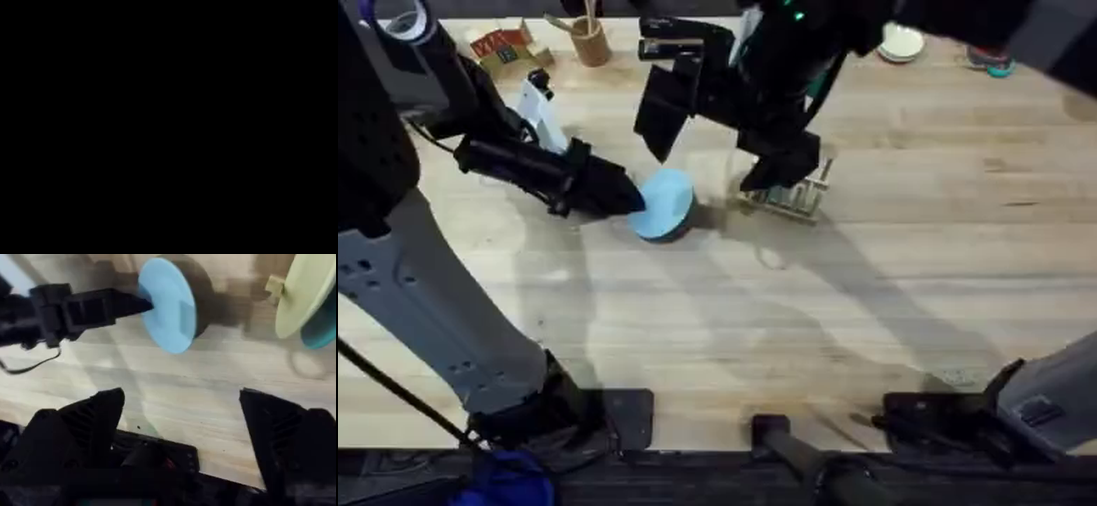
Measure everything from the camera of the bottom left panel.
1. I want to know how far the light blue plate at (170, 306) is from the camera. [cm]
Roughly 31.1cm.
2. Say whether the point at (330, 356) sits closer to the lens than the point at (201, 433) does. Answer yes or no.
Yes
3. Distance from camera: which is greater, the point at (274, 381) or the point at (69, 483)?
It would be the point at (274, 381).
